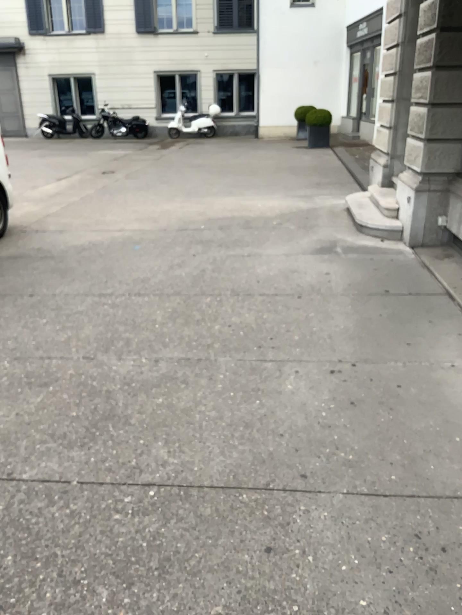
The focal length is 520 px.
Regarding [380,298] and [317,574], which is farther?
[380,298]

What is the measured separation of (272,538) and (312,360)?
1.44 metres

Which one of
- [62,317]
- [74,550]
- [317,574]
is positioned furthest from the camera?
[62,317]

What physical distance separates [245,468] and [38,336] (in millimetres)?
2081

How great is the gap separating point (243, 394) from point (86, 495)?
101cm

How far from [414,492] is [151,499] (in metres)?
1.07

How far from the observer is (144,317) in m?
3.95

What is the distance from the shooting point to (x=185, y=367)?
318 cm

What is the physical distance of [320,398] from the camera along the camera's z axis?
110 inches

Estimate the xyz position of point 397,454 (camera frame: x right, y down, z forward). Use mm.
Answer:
(750, 690, 2326)

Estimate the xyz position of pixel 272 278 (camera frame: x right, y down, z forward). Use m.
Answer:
(0.37, -0.20, 4.63)

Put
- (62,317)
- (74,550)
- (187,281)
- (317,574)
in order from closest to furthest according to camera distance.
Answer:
(317,574), (74,550), (62,317), (187,281)

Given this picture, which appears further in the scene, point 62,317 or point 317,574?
point 62,317

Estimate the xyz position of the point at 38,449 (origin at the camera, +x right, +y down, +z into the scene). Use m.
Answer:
(-0.92, 0.71, 2.47)

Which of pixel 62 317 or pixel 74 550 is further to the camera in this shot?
pixel 62 317

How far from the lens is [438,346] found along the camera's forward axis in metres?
3.31

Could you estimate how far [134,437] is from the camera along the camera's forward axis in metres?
2.52

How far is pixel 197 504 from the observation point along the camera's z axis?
209 centimetres

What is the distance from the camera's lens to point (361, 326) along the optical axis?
364cm

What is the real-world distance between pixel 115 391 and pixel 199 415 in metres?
0.56

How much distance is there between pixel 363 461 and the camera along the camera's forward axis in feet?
7.52

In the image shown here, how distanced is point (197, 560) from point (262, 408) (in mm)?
994

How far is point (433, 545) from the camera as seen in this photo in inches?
73.2
